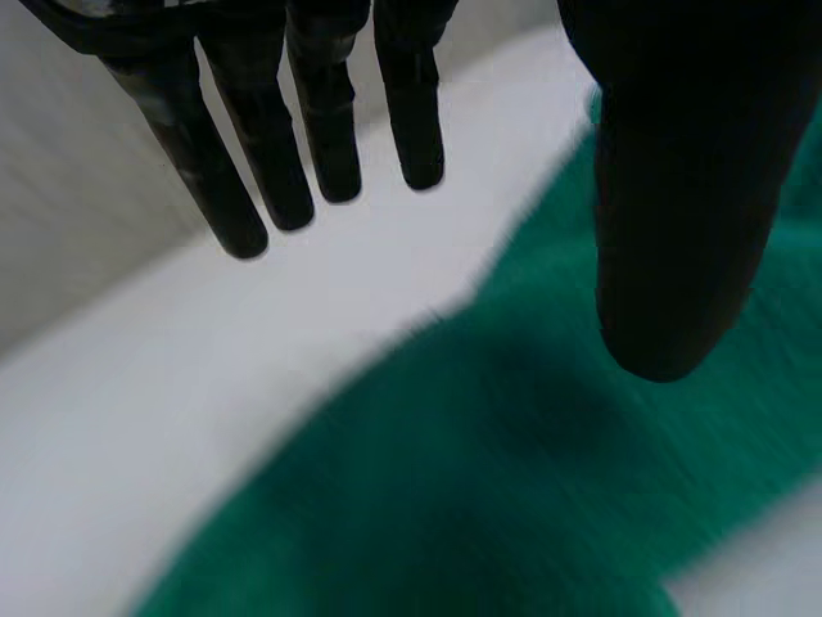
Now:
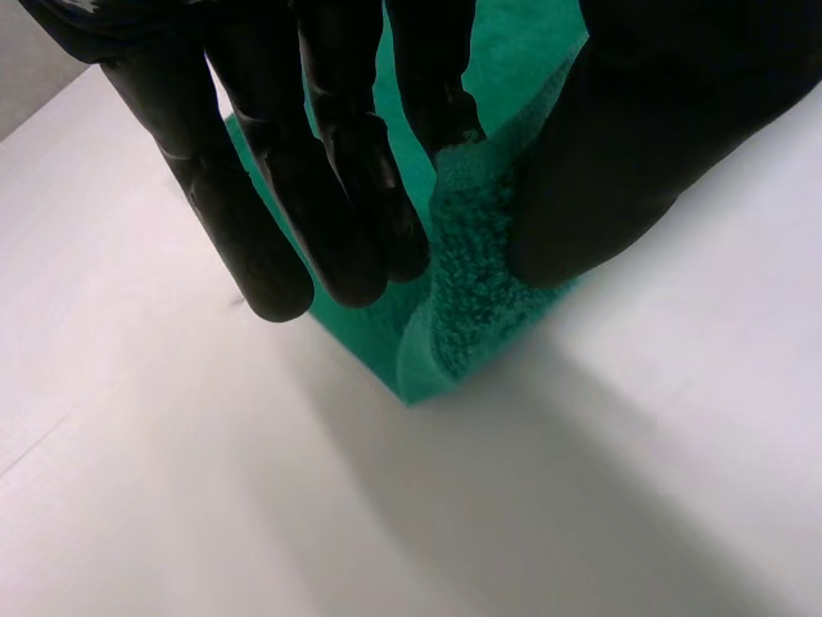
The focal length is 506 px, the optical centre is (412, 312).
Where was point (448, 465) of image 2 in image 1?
out of view
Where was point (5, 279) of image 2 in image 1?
out of view
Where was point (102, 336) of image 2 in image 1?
out of view
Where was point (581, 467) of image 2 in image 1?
out of view
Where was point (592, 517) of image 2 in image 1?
out of view
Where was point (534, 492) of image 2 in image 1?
out of view
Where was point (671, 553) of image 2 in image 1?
out of view
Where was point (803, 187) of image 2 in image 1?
out of view
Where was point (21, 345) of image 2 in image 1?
out of view
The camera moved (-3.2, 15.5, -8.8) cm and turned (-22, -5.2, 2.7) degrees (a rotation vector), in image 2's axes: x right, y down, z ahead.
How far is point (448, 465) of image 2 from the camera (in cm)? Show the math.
Match in image 1: out of view, so can't triangulate
Depth by eye: about 20.3 cm
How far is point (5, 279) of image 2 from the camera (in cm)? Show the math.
Match in image 1: out of view, so can't triangulate
Depth by eye: about 42.0 cm
